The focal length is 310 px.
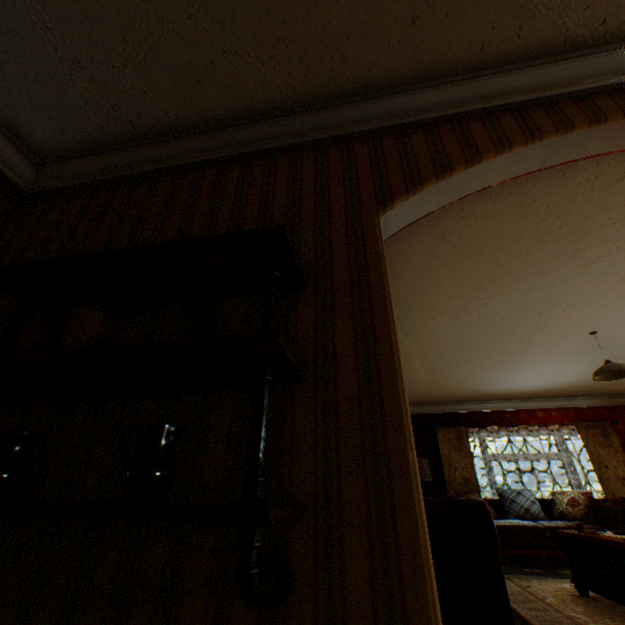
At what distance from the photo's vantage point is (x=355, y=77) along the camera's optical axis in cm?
185

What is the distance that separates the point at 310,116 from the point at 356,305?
1391 millimetres

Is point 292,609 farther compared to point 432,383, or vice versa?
point 432,383

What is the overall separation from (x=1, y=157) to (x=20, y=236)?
574 millimetres

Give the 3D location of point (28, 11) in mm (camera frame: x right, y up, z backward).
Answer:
(-1451, 1541, -1599)

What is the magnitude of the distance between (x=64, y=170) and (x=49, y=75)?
0.62 metres

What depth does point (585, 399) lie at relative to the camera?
7598 millimetres

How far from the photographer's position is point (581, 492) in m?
6.08

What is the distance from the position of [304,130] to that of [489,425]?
821cm

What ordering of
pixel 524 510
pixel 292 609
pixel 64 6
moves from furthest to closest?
pixel 524 510
pixel 64 6
pixel 292 609

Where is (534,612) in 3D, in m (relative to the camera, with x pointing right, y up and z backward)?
(2.32, -3.14, -3.27)

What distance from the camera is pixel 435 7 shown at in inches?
62.3

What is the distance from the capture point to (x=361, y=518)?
0.95m

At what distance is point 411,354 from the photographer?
538cm

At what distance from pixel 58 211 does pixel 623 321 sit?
6.57m

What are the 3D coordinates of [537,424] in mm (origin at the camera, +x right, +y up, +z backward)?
(5402, -2684, -7500)

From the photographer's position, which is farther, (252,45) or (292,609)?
(252,45)

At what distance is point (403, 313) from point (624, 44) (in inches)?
116

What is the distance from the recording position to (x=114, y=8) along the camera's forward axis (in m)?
1.59

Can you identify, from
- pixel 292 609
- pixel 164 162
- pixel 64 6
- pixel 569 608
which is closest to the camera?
pixel 292 609

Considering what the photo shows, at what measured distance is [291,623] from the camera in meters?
0.86

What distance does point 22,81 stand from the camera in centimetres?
187
